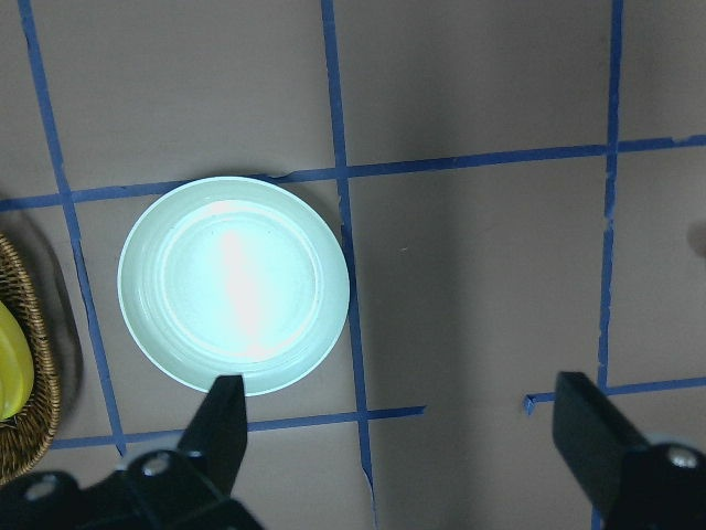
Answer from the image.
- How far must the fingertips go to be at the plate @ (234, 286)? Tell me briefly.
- Estimated at 32.8 cm.
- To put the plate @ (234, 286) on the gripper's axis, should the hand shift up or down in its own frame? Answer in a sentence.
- You'd move down.
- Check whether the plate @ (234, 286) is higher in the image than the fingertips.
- Yes.
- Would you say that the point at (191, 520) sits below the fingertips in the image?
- Yes.
